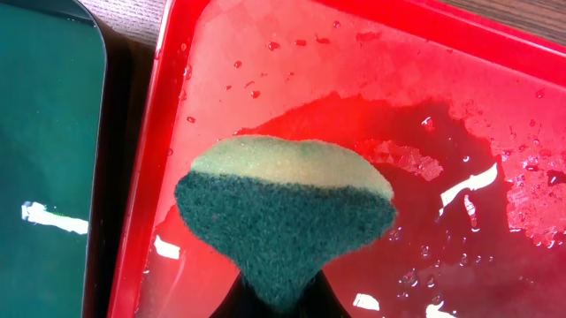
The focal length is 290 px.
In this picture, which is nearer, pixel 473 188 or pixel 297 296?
pixel 297 296

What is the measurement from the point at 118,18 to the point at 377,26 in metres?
0.15

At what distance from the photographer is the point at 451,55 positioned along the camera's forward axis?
0.17m

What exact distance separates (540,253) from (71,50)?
13.18 inches

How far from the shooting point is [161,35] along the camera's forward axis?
0.15 metres

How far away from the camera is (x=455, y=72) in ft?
0.57

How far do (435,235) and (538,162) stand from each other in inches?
3.23

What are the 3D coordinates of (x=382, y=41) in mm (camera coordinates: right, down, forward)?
(58, -70, 167)

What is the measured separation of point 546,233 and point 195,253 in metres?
0.25

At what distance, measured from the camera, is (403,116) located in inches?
7.01

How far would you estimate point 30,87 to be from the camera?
0.16 meters

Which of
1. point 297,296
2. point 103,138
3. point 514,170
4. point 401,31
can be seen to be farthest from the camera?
point 514,170

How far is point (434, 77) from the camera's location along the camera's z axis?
17.3 centimetres

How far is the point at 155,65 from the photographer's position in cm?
15.0

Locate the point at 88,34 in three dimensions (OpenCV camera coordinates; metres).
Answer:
(-0.109, -0.070, 0.159)

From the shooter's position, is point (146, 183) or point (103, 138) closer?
point (103, 138)

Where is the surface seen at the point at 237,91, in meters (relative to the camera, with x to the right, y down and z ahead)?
(-0.028, -0.041, 0.171)

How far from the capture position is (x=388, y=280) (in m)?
0.20

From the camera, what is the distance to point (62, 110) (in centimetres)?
16.8

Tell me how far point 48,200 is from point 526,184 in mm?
314

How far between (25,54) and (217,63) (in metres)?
0.11

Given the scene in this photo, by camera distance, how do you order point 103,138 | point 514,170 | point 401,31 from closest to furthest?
point 103,138 < point 401,31 < point 514,170

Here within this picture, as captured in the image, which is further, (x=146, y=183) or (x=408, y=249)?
(x=408, y=249)
